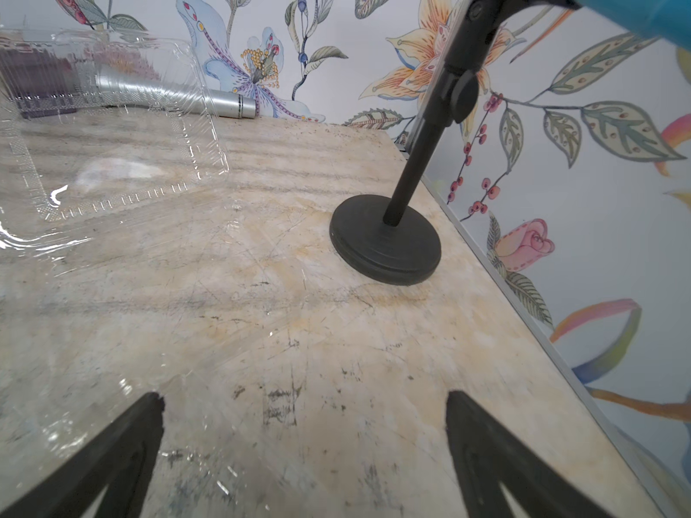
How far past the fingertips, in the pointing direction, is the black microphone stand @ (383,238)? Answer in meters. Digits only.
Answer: 0.196
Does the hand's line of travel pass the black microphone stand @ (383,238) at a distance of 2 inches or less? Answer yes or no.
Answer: No
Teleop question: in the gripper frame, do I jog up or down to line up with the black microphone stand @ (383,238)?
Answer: down
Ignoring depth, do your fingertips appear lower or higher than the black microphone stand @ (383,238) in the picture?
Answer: Lower
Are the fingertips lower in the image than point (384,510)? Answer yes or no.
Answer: No
